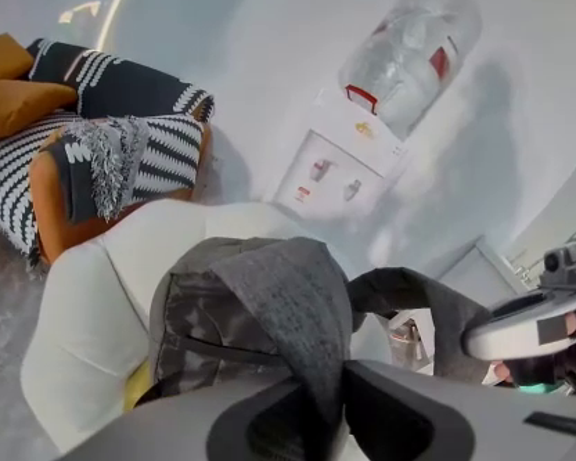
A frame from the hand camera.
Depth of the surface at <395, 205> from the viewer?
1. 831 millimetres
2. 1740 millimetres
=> 1
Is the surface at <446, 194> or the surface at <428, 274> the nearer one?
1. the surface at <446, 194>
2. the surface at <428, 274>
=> 1
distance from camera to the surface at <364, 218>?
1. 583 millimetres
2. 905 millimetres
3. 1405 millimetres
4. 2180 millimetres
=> 1
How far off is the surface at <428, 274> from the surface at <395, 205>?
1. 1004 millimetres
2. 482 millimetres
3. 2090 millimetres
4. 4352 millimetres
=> 2
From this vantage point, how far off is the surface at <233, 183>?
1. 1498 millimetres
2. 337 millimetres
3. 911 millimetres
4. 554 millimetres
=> 3
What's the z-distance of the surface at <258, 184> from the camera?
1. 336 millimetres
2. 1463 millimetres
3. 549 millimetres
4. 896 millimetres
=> 4
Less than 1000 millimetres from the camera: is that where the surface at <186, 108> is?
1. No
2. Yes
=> 2
